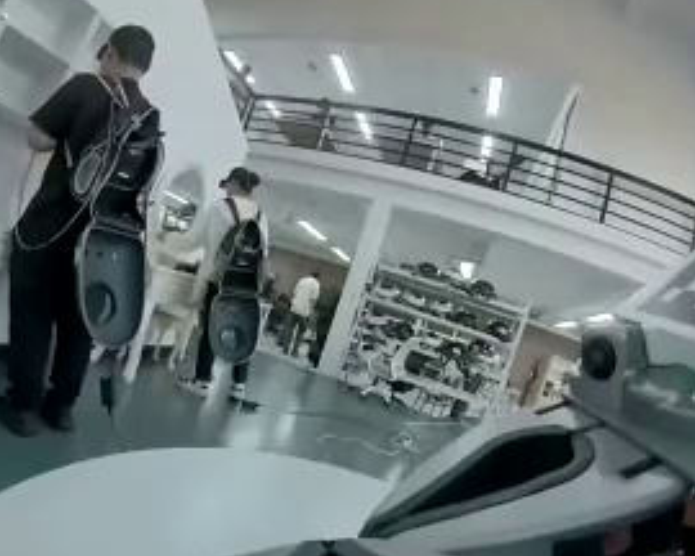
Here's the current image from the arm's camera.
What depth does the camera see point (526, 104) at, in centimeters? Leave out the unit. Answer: 658.1
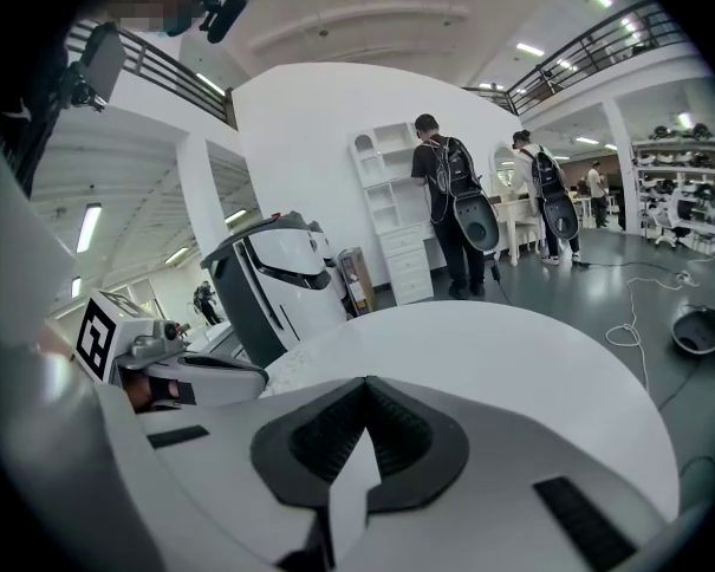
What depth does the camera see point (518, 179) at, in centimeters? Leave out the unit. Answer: 168.4
